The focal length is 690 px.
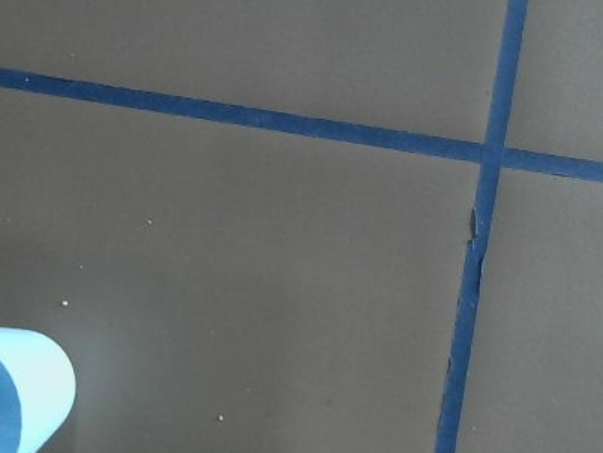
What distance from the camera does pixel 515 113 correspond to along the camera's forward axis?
0.36 m

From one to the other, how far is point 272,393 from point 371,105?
15.8cm

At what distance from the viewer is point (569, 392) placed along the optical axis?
13.77 inches

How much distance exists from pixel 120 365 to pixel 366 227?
147 millimetres

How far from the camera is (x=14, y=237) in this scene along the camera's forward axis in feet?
1.21

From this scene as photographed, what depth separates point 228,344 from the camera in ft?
1.18

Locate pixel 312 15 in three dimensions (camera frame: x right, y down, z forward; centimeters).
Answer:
(0.6, -11.0, 36.5)

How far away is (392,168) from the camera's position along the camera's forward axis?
1.178 feet

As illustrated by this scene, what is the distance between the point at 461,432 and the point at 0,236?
0.26 metres

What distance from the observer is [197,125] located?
365 millimetres

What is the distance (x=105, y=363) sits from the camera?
362 mm

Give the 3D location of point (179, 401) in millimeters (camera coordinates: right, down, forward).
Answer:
(-64, 91, 360)

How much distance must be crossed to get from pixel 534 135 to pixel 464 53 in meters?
0.06

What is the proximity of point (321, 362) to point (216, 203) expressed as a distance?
0.10 meters

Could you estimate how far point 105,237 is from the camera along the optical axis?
1.198 feet

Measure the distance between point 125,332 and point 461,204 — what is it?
0.19 m

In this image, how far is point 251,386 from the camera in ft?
1.18

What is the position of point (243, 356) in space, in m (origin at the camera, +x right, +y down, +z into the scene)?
(-0.030, 0.067, 0.359)
